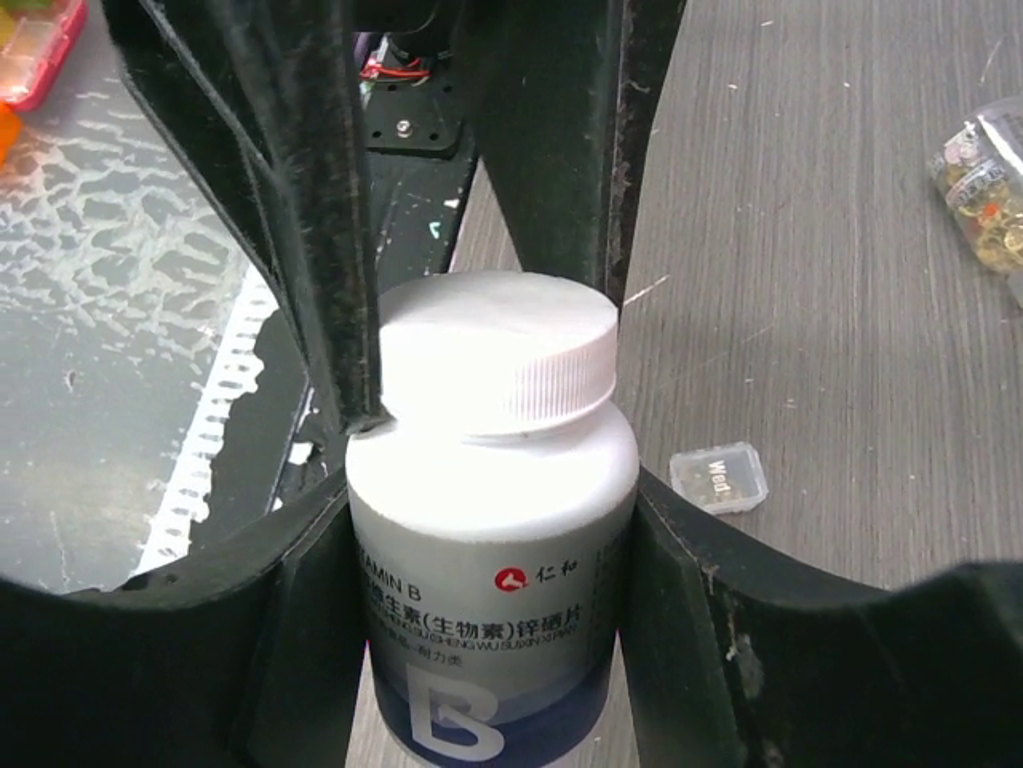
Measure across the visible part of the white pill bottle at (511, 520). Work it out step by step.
Actual size: about 4.5 cm
Edge pixels: (354, 520), (628, 520)
Size in the image = 628 - 354 = 274 px
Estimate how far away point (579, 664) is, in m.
0.107
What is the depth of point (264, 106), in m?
0.072
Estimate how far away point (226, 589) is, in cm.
6.9
